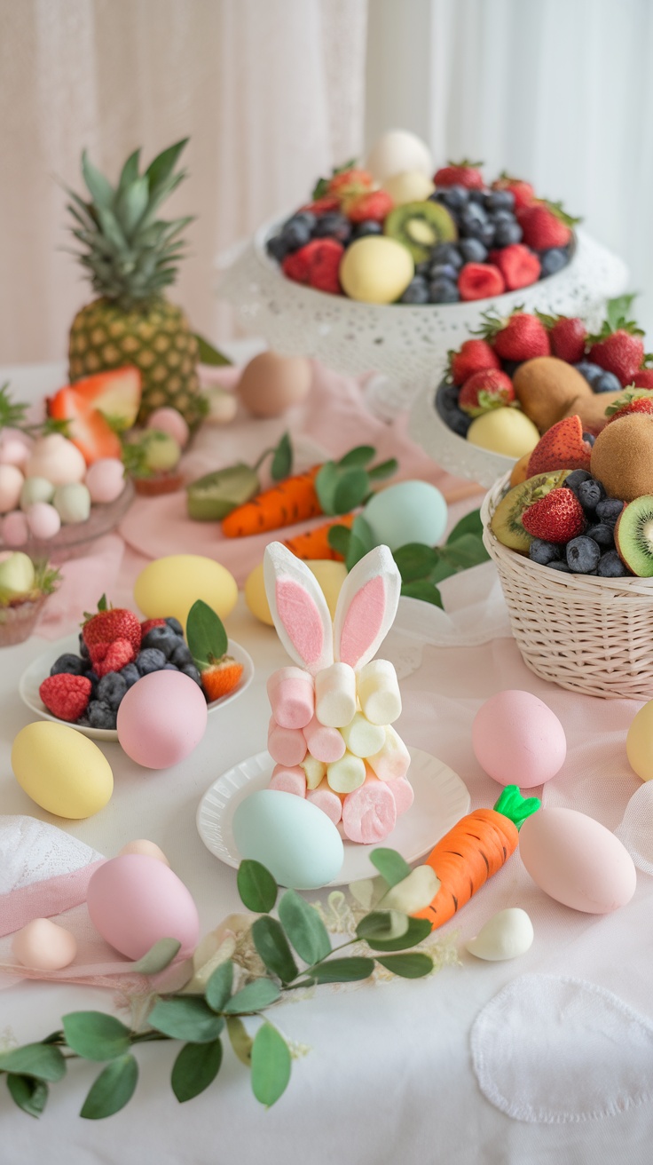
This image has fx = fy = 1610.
The real width of the marshmallow bunny is roughly 7cm.
Lengthwise, the marshmallow bunny comes in at around 16cm.
In the real scene, the fruit platter seen at <411, 267> and the white cake stand seen at <399, 324> are separated by 5cm, point to point.
Judging from the image, the pineapple leaf crown is about 13cm long.
Measured along its longest side, the white cake stand seen at <399, 324> is about 28cm.
Tip to tip, the white ceramic plate seen at <355, 865> measures about 15cm.
